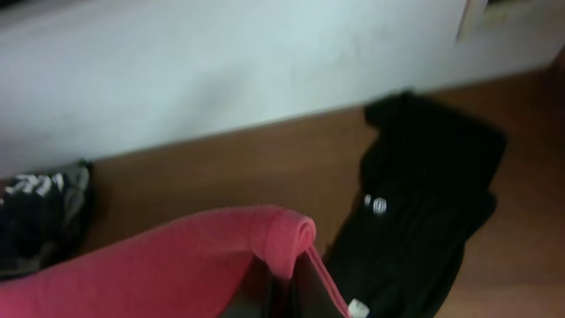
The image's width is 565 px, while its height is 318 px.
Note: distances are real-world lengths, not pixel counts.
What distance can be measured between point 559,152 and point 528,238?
0.615ft

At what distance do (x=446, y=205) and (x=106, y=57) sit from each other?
2.273 feet

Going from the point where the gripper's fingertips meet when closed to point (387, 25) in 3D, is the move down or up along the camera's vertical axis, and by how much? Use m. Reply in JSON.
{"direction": "up", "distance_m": 0.278}

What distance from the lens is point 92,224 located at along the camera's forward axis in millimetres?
716

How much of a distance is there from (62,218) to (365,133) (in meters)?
0.729

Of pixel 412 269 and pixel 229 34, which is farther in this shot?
pixel 229 34

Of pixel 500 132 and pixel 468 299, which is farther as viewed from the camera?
pixel 500 132

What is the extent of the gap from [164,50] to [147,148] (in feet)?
1.148

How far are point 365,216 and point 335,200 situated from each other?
0.229ft

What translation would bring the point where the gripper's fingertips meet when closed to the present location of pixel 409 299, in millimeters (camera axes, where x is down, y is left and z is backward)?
(192, -207, -361)

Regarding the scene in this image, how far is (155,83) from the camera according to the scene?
1.997 ft

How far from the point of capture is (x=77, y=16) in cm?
48.2

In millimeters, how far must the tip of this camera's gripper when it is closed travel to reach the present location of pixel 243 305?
37

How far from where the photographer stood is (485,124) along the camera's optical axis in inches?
22.39

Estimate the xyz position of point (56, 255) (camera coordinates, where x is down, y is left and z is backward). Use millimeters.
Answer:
(227, 520, -658)

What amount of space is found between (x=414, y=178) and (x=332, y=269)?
23.4 centimetres

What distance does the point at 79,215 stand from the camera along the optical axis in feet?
2.325

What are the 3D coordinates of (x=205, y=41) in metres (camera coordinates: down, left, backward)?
(-0.218, 0.139, -0.532)

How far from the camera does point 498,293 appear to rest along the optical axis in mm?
436

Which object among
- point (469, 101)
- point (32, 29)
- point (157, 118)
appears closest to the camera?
point (32, 29)

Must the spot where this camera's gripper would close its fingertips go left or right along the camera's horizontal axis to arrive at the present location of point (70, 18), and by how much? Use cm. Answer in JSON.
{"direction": "left", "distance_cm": 35.9}

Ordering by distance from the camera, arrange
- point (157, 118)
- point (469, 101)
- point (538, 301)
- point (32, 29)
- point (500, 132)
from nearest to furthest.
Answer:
point (538, 301)
point (32, 29)
point (500, 132)
point (469, 101)
point (157, 118)

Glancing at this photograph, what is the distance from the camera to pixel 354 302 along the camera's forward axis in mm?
476

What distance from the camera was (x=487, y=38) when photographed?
553 mm

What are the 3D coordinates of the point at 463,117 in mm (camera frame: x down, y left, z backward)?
(-83, -378, -587)

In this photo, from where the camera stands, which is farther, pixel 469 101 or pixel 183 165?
pixel 183 165

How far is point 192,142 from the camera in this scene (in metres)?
0.773
